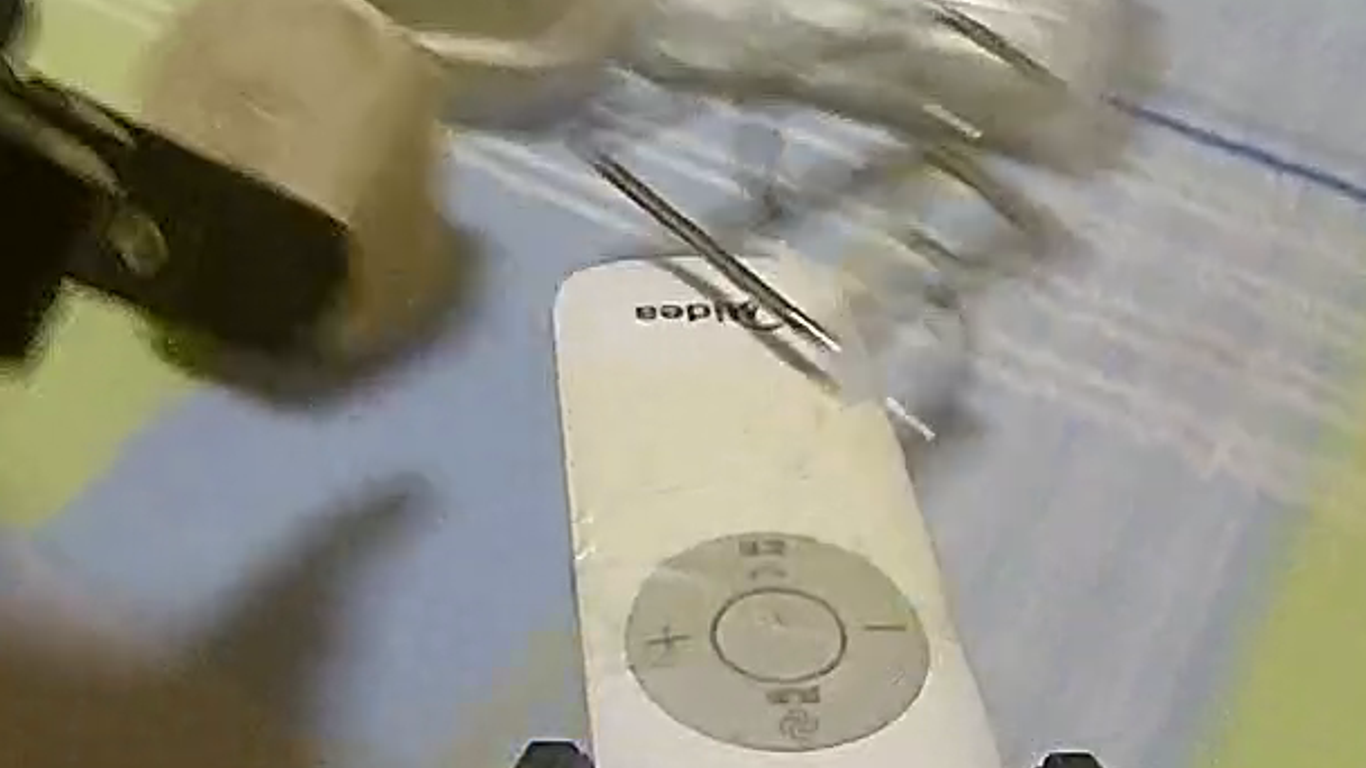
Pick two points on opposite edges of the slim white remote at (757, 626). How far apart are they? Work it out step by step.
Actual size ≈ 3.3 cm
Edge pixels: (583, 646), (947, 605)
Apparent size = √((947 - 583)² + (646 - 605)²) = 366 px
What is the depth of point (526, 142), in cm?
26.7
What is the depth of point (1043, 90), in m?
0.265
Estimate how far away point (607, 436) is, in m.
0.173
